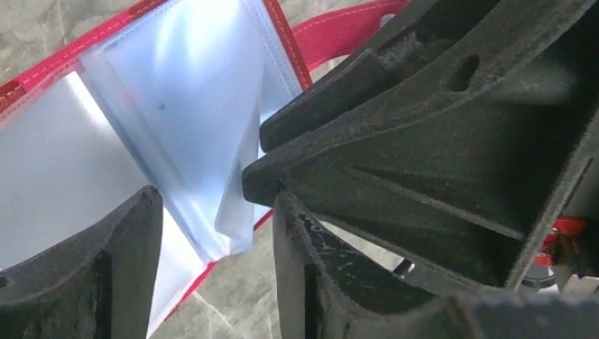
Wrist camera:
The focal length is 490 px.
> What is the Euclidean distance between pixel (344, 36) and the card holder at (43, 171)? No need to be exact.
~14 cm
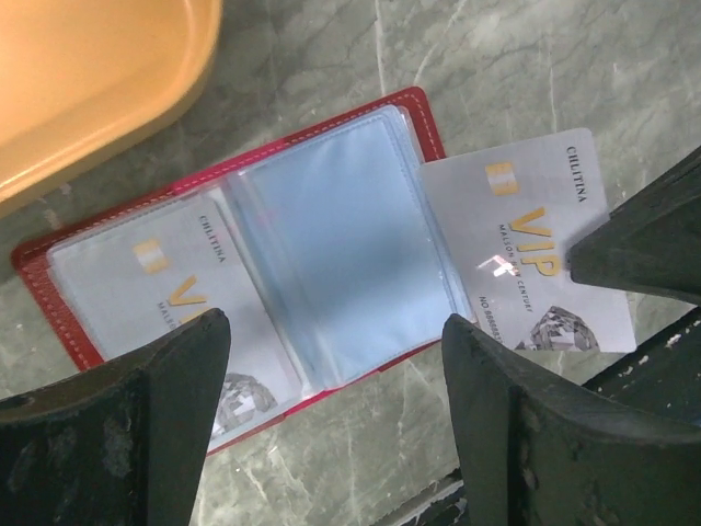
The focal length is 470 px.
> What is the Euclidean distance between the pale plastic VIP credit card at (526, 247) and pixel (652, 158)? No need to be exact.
~12 cm
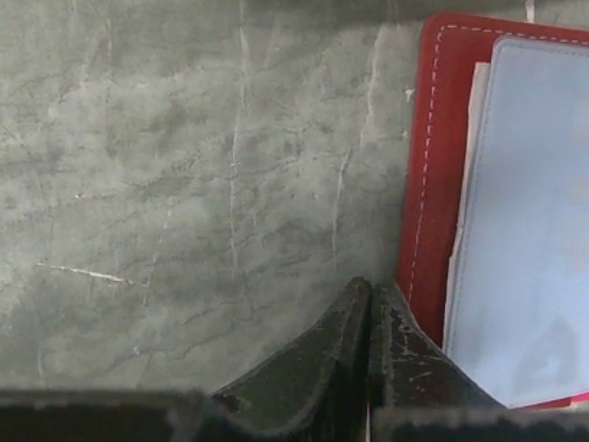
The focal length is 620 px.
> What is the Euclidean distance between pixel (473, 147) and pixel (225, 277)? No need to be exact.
~6 cm
